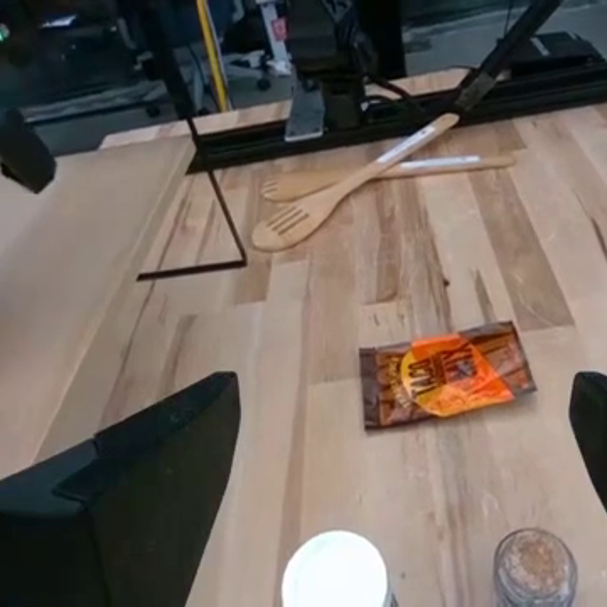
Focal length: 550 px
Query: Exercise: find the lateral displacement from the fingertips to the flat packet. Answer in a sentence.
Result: The lateral offset of the flat packet from the gripper fingertips is 2.4 in to the right.
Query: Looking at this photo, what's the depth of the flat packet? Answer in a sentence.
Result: Looking through the camera, the flat packet is about 16.0 in away.
